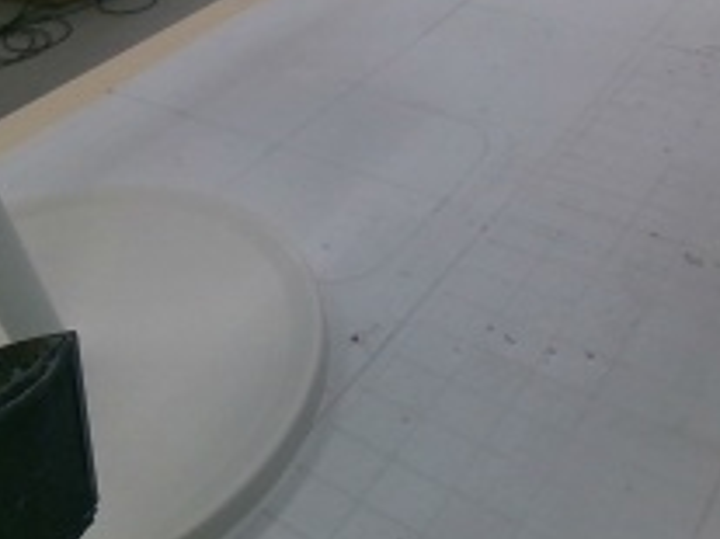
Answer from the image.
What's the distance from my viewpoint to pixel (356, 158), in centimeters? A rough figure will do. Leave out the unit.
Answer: 40
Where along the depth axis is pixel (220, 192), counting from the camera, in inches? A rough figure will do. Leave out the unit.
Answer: 15
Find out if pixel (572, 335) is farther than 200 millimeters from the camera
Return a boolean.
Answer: true
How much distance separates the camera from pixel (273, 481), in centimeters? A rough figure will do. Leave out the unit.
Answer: 25
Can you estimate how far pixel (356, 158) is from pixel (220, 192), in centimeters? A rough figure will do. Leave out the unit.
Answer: 7
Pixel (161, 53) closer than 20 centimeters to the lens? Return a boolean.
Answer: false
